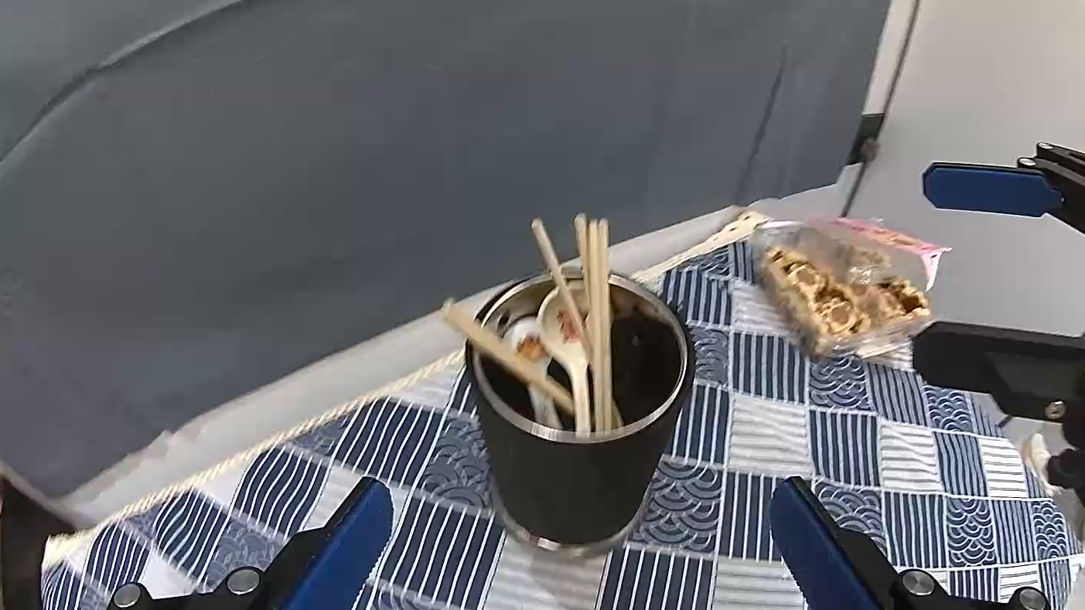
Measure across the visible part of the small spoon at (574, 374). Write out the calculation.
True size: about 7.3 cm
Edge pixels: (546, 297), (591, 420)
Size in the image = sqrt((591 - 546)^2 + (420 - 297)^2) = 131 px
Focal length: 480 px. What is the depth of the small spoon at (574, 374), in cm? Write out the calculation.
Distance = focal length * true size / size in the image = 480 * 7.3 / 131 = 26.7 cm
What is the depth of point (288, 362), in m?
0.363
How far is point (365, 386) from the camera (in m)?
0.384
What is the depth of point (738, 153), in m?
0.481
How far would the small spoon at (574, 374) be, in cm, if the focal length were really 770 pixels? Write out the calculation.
Distance = focal length * true size / size in the image = 770 * 7.3 / 131 = 42.9 cm
